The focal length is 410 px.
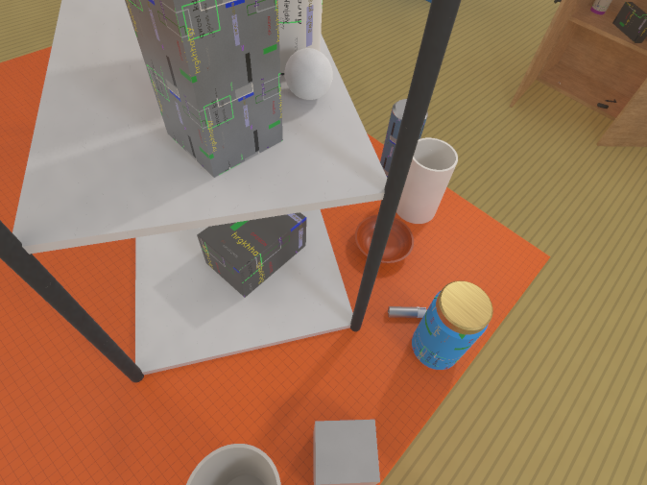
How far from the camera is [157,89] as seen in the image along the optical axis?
302 millimetres

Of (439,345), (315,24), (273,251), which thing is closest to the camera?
(315,24)

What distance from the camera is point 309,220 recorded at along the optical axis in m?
0.618

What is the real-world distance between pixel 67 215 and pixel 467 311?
1.175 feet

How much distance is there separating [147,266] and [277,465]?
301 millimetres

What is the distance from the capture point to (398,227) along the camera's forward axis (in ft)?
2.004

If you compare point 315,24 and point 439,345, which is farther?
point 439,345

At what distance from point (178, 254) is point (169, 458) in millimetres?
250

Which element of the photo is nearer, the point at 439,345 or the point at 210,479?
the point at 210,479

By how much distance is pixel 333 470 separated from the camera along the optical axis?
39.1 cm

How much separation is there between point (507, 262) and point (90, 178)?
540 mm

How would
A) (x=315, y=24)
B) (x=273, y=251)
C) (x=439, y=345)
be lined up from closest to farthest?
(x=315, y=24) < (x=439, y=345) < (x=273, y=251)

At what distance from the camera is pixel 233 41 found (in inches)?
9.93

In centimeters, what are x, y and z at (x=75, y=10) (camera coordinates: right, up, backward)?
(-25.9, 24.3, -44.5)

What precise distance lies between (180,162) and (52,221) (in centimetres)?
9.4

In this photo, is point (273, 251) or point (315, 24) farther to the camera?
point (273, 251)

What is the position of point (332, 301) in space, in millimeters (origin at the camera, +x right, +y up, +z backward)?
(13, -78, -541)

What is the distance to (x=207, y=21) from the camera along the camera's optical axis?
23.3 cm

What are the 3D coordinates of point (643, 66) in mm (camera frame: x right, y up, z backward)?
(1583, 866, -1926)

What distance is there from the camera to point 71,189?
304 millimetres

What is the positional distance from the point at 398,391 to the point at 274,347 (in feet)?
0.527

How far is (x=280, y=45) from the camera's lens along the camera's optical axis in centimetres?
37.1

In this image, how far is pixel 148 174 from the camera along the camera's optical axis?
316mm
